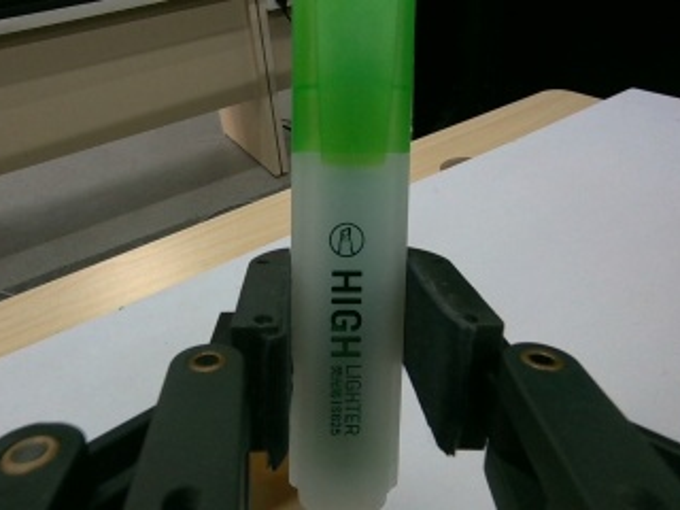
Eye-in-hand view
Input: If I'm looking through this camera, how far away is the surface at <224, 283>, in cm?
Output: 34 cm.
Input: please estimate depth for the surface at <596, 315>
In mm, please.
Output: Its depth is about 297 mm.
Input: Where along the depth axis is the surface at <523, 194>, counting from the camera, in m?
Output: I'd say 0.41 m.
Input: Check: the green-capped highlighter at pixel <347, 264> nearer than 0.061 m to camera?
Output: No
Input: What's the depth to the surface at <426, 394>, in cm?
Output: Looks like 9 cm.
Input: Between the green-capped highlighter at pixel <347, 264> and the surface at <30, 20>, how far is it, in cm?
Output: Around 149 cm, point to point.
